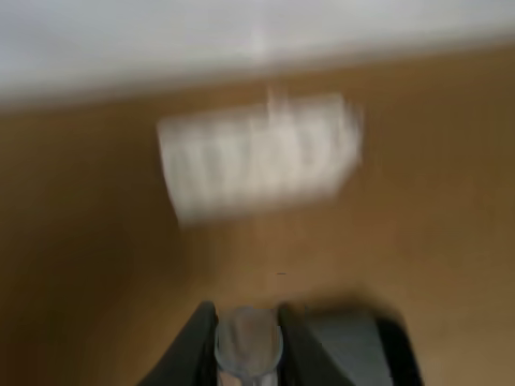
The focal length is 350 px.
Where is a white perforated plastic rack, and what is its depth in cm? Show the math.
Position in the image: (273, 169)
Edges: (164, 173), (361, 141)
Size in the image = sqrt((361 - 164)**2 + (173 - 141)**2) = 200 px
Physical size ~ 25.0 cm
Depth = focal length * physical size / size in the image = 350 * 25.0 / 200 = 43.8 cm
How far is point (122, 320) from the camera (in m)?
0.342
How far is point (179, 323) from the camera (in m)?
0.344
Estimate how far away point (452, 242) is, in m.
0.394
